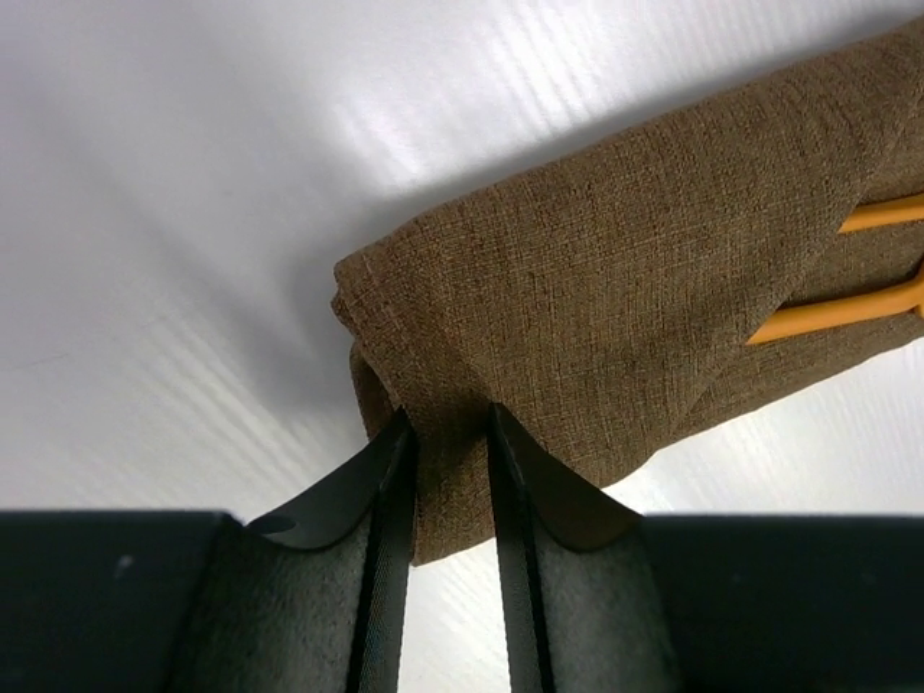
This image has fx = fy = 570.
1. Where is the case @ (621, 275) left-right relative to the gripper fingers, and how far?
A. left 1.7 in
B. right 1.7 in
B
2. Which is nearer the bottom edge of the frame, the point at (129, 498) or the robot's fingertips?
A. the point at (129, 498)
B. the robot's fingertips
A
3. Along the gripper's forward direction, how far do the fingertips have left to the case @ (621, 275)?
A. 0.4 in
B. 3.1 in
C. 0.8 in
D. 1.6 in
C
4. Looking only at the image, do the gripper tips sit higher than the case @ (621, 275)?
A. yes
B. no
B
